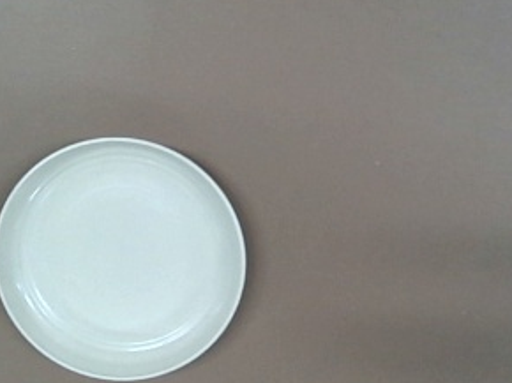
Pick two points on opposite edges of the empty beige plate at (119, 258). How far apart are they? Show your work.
Actual size ≈ 19.9 cm
Edges: (120, 138), (120, 380)
Apparent size = 380 − 138 = 242 px
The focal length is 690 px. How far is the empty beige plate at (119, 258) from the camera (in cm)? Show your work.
Depth = focal length × actual size / apparent size = 690 × 19.9 / 242 = 56.7 cm
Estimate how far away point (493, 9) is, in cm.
52.4
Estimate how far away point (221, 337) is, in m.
0.57
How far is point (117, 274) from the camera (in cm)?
55.9
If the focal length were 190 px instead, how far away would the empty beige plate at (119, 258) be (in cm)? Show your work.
Depth = focal length × actual size / apparent size = 190 × 19.9 / 242 = 15.6 cm
